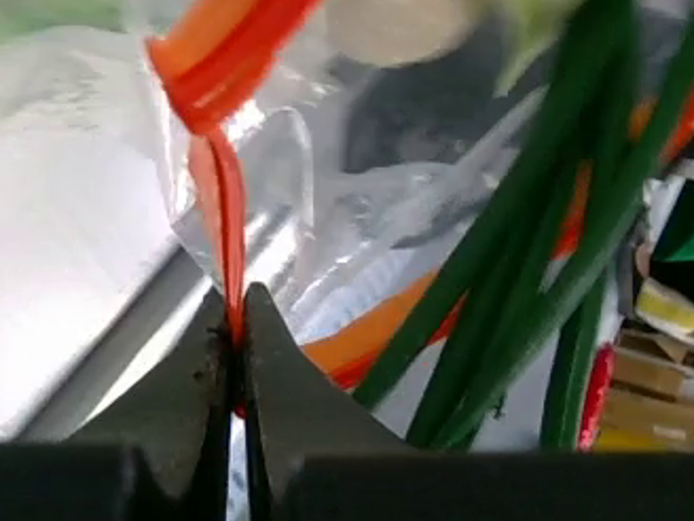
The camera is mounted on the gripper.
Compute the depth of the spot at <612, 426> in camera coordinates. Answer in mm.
4391 mm
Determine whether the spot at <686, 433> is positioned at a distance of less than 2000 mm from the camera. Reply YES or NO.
NO
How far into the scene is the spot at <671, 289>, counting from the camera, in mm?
1732 mm
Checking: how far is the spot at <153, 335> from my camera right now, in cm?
35.3 cm
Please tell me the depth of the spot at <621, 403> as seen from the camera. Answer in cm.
436.0 cm
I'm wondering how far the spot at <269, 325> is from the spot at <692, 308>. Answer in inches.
68.9 in
